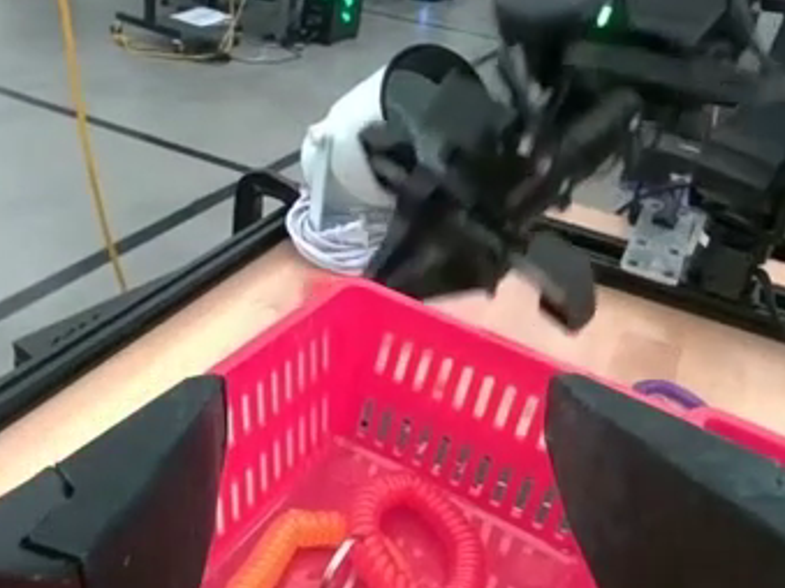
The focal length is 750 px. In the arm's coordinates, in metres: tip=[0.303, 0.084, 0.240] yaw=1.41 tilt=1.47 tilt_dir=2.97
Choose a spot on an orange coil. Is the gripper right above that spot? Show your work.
Orange coil: pixel (336, 572)
Going straight down, the gripper lands: below the image
Offset right in the image ~ 0.006 m
Offset up in the image ~ 0.052 m
Image right, in the arm's axes = (cos(yaw), sin(yaw)) = (cos(1.41), sin(1.41)) = (0.160, 0.987)
Image up, in the arm's axes = (-sin(yaw), cos(yaw)) = (-0.987, 0.160)
Move = offset right * image right + offset up * image up = 0.006 * (0.160, 0.987) + 0.052 * (-0.987, 0.160) = (-0.050, 0.014) m
New position = tip + move = (0.303, 0.084) + (-0.050, 0.014) = (0.253, 0.098) m
Length of the move = sqrt((-0.050)**2 + 0.014**2) = 0.052 m
Lined up (within 0.02 m)? 0.052 >= 0.02, so no
